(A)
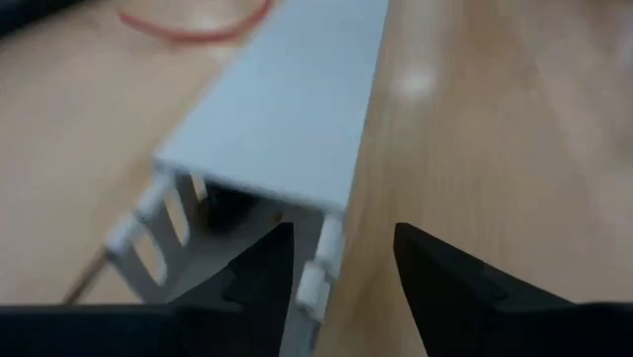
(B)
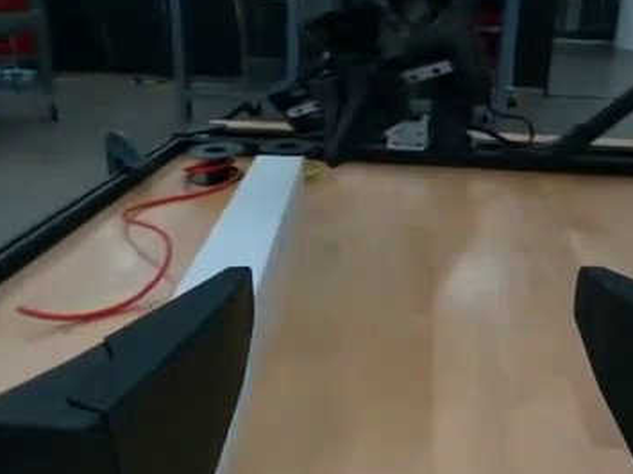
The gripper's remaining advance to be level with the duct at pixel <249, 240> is 29.4 cm.
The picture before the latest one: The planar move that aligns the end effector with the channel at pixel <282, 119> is 2.1 cm to the left and 4.0 cm up.
